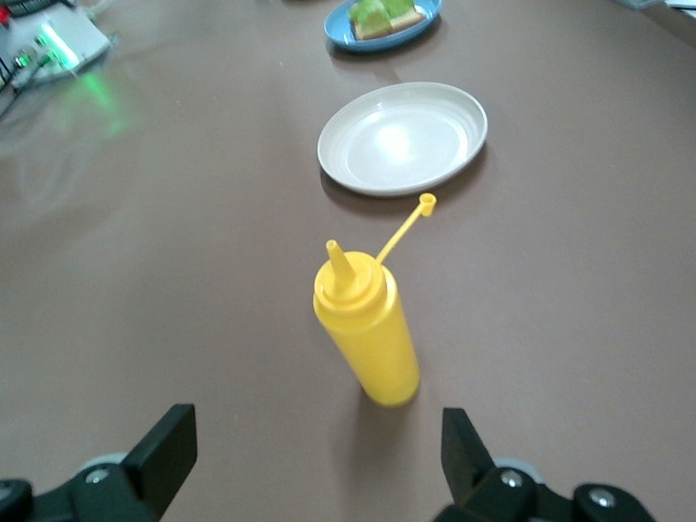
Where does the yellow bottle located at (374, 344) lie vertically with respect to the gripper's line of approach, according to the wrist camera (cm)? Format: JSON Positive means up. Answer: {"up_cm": 0.5}
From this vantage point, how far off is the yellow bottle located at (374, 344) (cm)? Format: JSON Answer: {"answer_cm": 23.7}
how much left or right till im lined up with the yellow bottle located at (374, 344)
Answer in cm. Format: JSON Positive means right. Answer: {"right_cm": 2.5}
